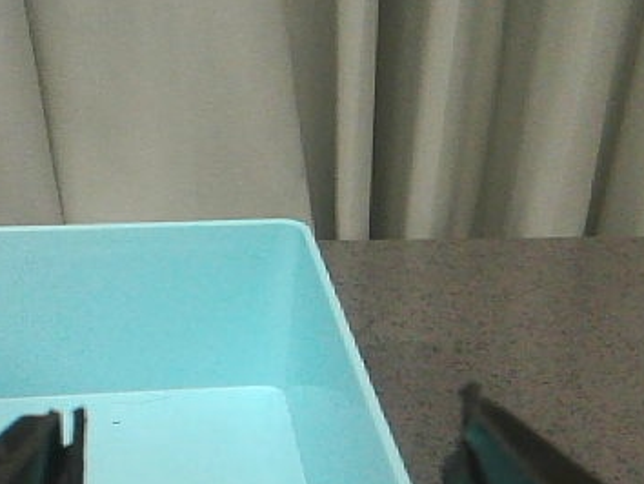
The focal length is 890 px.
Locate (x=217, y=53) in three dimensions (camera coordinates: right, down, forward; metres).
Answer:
(-0.073, -0.130, 0.617)

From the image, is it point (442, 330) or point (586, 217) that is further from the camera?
point (586, 217)

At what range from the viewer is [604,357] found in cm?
56.1

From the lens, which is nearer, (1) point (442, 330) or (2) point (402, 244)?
(1) point (442, 330)

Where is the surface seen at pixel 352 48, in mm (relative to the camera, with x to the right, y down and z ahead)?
(21, -137, 637)

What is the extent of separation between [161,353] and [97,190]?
0.22 m

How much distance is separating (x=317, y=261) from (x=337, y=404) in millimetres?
80

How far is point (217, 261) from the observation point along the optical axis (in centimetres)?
46.6

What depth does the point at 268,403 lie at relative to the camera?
0.49 metres

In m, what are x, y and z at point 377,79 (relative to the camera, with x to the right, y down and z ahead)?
(0.041, -0.122, 0.674)

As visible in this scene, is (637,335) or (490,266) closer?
(637,335)

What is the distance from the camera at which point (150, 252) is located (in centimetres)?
45.7

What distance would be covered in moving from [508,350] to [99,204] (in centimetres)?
31.7

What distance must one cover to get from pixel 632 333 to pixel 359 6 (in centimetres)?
28.3

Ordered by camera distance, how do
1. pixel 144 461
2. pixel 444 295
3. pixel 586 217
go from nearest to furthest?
pixel 144 461, pixel 444 295, pixel 586 217

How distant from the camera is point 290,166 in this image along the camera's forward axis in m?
0.66

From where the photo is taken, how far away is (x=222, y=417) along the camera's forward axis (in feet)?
1.56

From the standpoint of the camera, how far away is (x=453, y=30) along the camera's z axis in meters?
0.65

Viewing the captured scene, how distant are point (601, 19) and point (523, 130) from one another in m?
0.10

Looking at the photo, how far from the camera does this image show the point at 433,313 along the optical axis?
0.60 m

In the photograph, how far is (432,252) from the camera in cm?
68.4

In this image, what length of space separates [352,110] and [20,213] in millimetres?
253

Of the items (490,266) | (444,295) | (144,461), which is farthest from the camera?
(490,266)
